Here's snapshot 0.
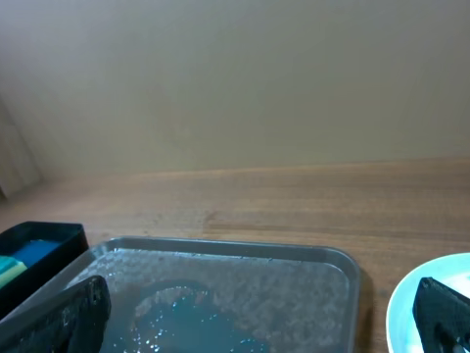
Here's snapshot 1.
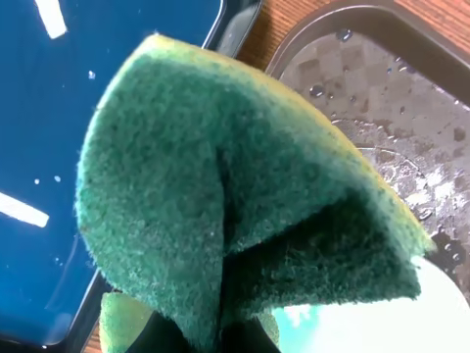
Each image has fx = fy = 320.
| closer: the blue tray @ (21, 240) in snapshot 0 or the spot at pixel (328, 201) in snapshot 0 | the spot at pixel (328, 201) in snapshot 0 |
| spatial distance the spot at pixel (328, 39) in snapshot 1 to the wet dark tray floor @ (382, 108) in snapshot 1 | 5 cm |
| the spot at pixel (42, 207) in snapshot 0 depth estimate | 79 cm |
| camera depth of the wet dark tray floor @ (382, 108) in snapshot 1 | 19 cm |
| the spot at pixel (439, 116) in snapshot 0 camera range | 50 cm |
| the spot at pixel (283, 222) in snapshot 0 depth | 47 cm |
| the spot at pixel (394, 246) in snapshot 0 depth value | 36 cm |
